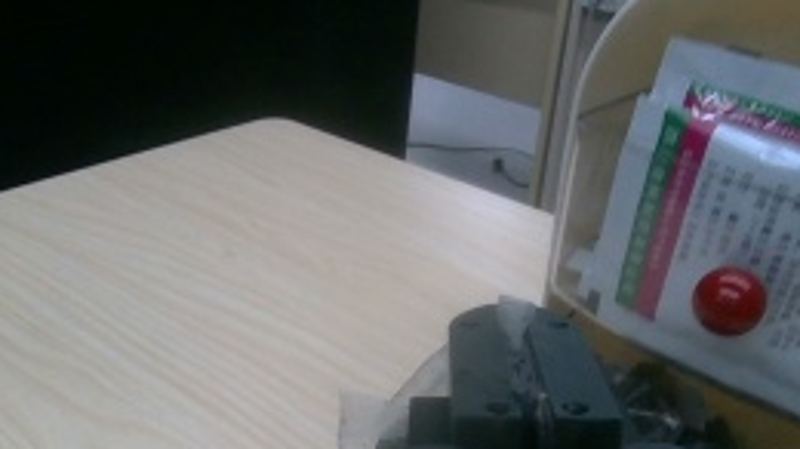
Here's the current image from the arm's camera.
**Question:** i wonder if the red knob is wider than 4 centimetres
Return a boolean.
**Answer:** false

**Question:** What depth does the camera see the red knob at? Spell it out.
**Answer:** sixteen centimetres

